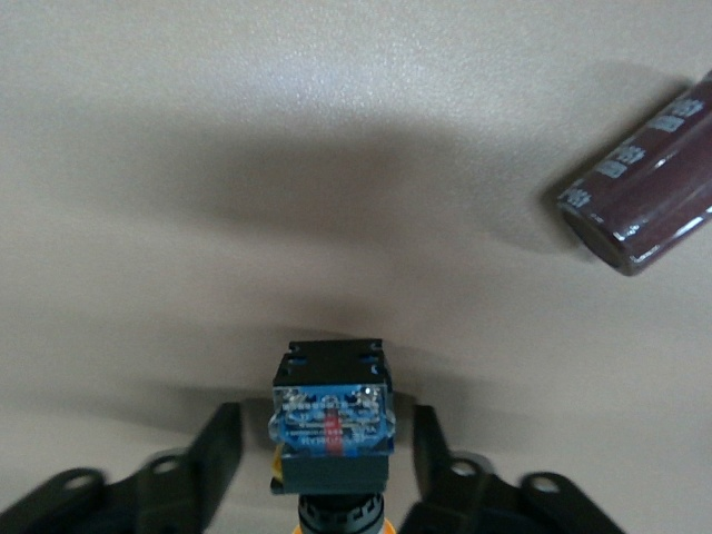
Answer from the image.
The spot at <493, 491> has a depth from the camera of 0.109 m.
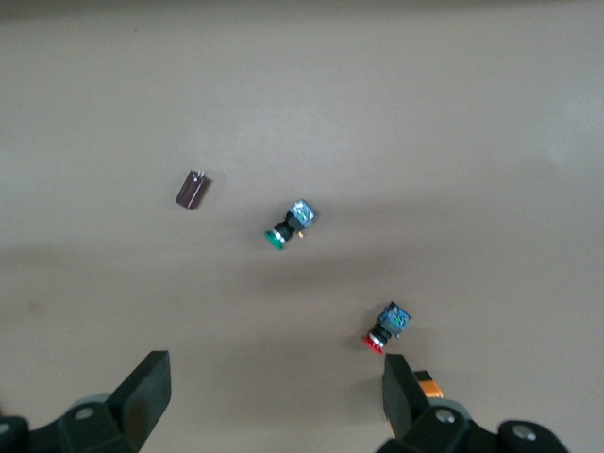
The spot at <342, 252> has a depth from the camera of 0.568 m.
